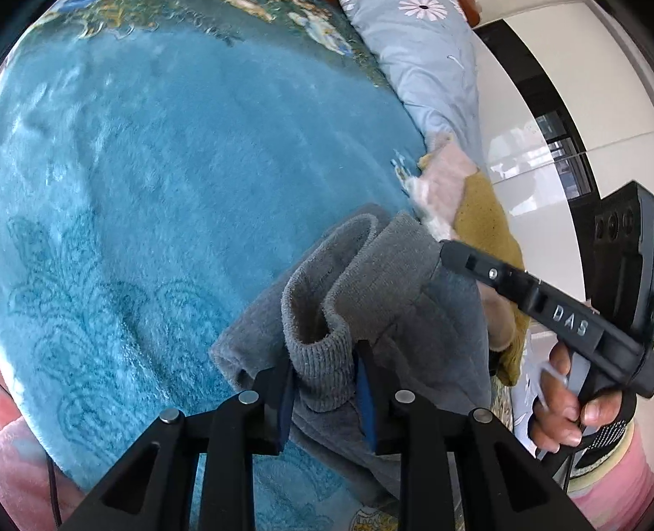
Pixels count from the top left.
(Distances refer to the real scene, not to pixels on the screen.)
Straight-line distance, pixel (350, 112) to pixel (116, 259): 35.5 cm.
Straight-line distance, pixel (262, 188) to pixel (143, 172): 8.9 cm.
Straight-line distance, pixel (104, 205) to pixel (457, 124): 79.6 cm.
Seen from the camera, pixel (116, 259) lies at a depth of 10.1 cm.
